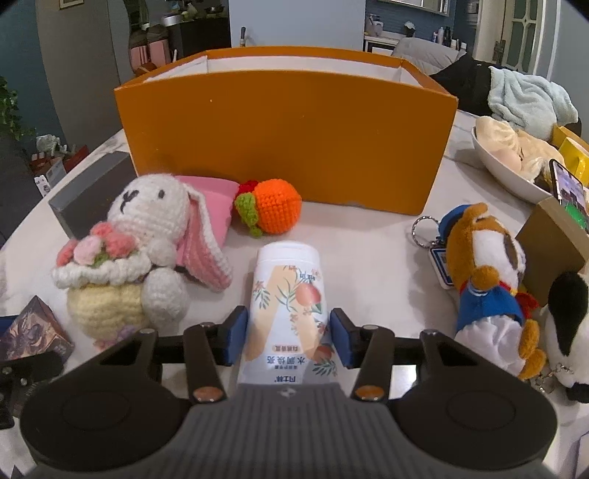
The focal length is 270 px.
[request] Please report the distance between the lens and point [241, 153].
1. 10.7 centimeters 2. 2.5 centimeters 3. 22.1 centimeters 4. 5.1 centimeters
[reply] 3
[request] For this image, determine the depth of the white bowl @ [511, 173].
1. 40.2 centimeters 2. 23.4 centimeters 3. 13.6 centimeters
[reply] 2
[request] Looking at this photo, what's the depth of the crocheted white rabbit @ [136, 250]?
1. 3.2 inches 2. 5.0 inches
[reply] 2
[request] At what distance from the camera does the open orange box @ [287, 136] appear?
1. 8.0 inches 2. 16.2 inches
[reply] 1
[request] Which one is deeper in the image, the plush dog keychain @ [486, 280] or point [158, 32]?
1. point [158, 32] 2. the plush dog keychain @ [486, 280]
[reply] 1
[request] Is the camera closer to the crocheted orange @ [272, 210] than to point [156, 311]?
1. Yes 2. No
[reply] 2
